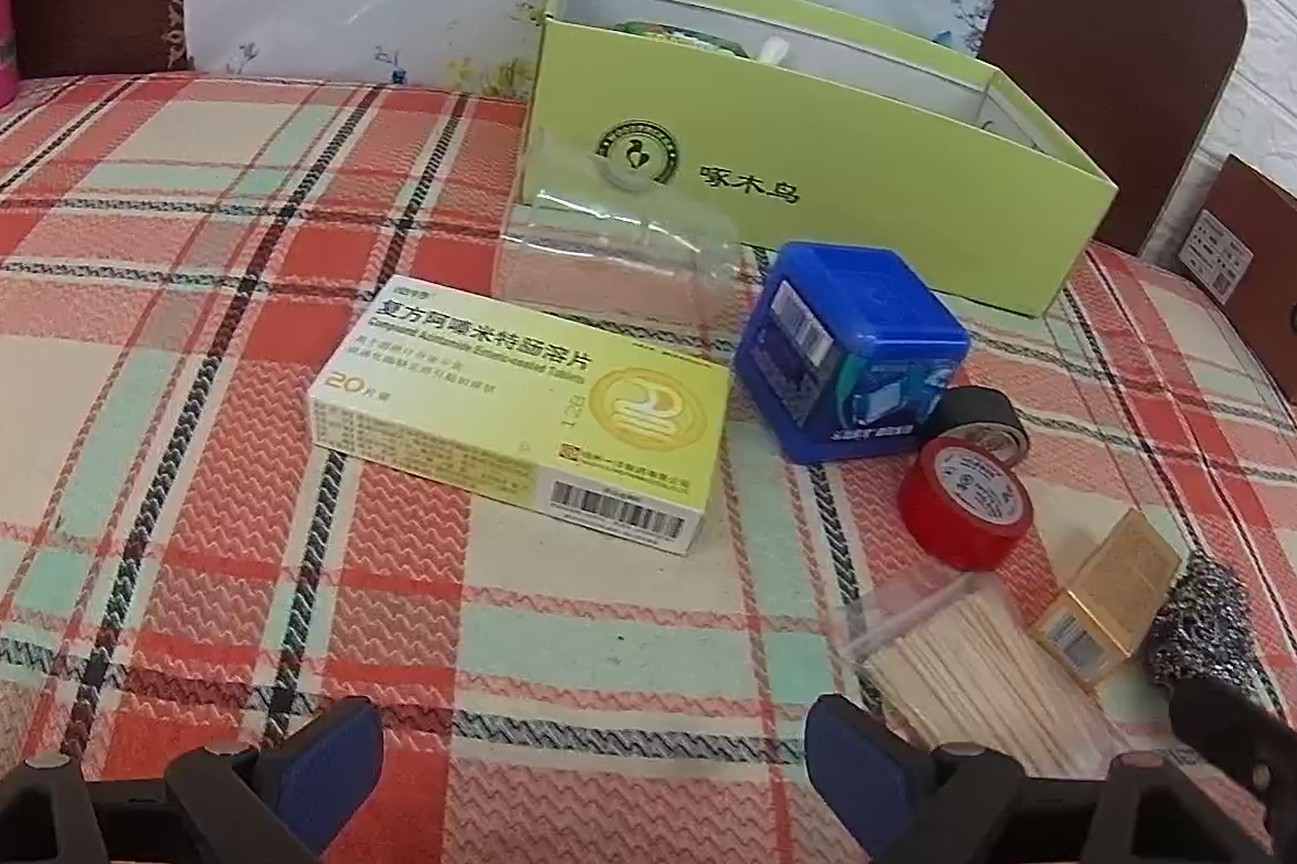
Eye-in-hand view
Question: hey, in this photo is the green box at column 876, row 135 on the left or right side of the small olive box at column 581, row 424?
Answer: right

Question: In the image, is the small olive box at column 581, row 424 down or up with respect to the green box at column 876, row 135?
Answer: down

